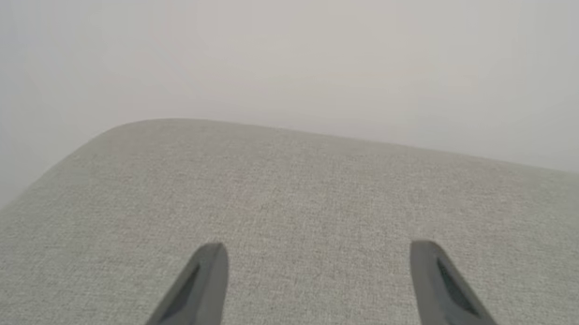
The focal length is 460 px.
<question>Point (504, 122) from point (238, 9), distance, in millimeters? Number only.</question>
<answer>382</answer>
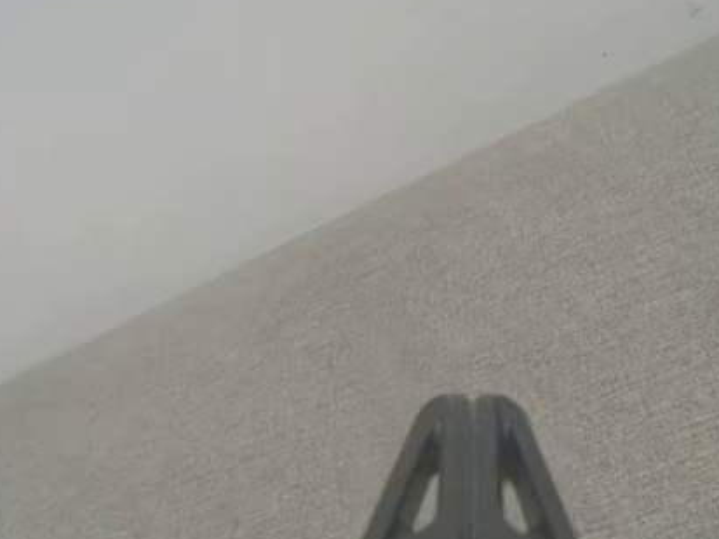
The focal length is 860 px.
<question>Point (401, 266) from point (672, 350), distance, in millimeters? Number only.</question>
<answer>145</answer>
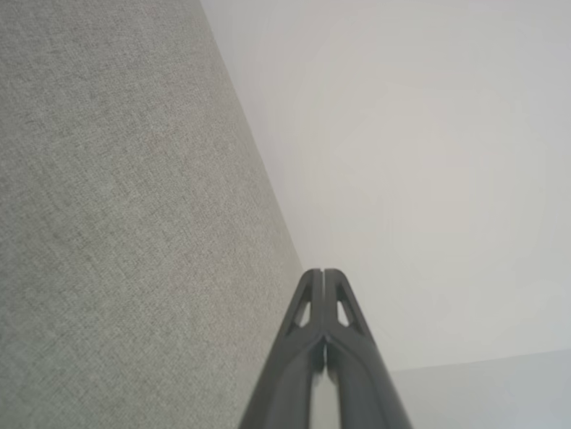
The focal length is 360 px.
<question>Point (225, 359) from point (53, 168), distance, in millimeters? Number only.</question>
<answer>160</answer>
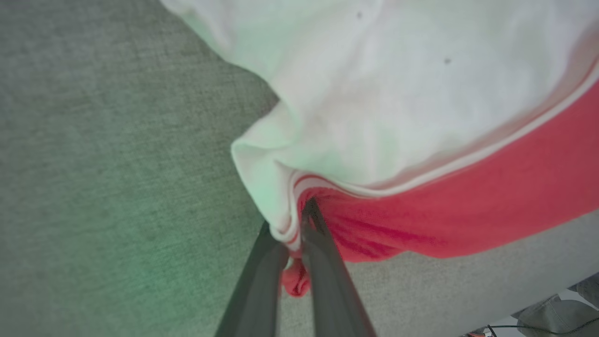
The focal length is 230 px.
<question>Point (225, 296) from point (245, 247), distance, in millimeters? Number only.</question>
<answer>26</answer>
